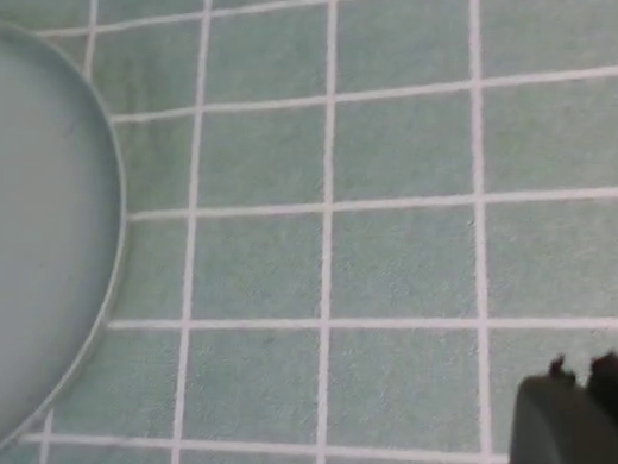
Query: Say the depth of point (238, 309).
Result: 36.0 centimeters.
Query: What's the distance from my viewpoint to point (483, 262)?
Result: 34.1 centimeters.
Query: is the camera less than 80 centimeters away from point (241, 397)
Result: Yep.
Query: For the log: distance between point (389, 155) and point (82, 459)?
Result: 14.4 centimeters.
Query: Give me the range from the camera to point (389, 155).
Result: 36.2 centimeters.
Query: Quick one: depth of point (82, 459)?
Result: 35.9 centimeters.
